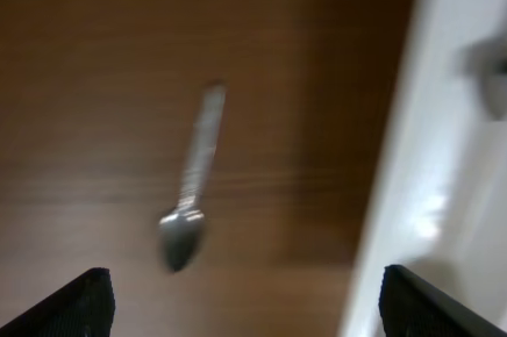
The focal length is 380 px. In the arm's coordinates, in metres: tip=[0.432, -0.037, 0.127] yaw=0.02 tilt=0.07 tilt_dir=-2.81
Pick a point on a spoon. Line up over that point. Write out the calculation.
Spoon: pixel (180, 226)
Where the gripper would land: (266, 103)
Offset right in the image ≈ -0.057 m
Offset up in the image ≈ -0.092 m
Image right, in the arm's axes = (cos(yaw), sin(yaw)) = (cos(0.02), sin(0.02)) = (1.000, 0.020)
Image up, in the arm's axes = (-sin(yaw), cos(yaw)) = (-0.020, 1.000)
Move = offset right × image right + offset up × image up = -0.057 × (1.000, 0.020) + (-0.092) × (-0.020, 1.000) = (-0.055, -0.093) m
New position = tip + move = (0.432, -0.037) + (-0.055, -0.093) = (0.377, -0.130) m
Length of the move = √((-0.055)² + (-0.093)²) = 0.108 m
Already lined up (within 0.02 m)? 0.108 ≥ 0.02, so no
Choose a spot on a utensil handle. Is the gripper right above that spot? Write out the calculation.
Utensil handle: pixel (211, 113)
Where the gripper would land: (266, 103)
Offset right in the image ≈ -0.032 m
Offset up in the image ≈ -0.007 m
Image right, in the arm's axes = (cos(yaw), sin(yaw)) = (cos(0.02), sin(0.02)) = (1.000, 0.020)
Image up, in the arm's axes = (-sin(yaw), cos(yaw)) = (-0.020, 1.000)
Move = offset right × image right + offset up × image up = -0.032 × (1.000, 0.020) + (-0.007) × (-0.020, 1.000) = (-0.032, -0.008) m
New position = tip + move = (0.432, -0.037) + (-0.032, -0.008) = (0.400, -0.045) m
Length of the move = √((-0.032)² + (-0.008)²) = 0.033 m
Lined up (within 0.02 m)? 0.033 ≥ 0.02, so no
